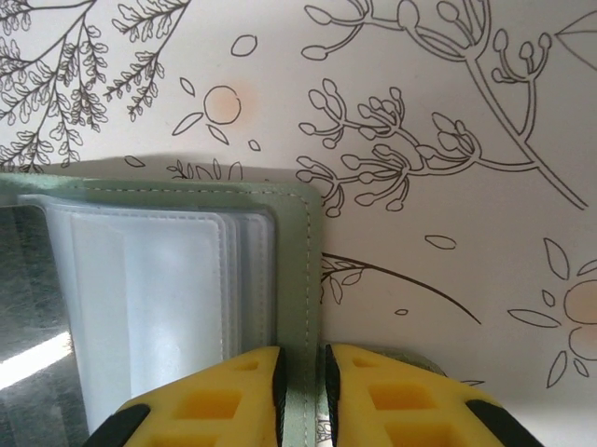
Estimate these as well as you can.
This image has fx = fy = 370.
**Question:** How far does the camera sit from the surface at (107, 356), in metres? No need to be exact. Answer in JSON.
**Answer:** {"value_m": 0.10}

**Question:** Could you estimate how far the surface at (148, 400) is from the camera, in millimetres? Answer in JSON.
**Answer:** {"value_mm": 66}

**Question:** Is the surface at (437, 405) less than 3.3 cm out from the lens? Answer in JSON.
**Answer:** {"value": false}

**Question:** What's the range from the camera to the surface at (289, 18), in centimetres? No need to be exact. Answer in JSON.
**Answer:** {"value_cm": 8}

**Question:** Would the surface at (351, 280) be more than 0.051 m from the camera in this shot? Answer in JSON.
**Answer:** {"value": true}

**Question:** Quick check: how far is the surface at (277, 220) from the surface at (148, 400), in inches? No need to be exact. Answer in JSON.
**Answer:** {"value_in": 2}

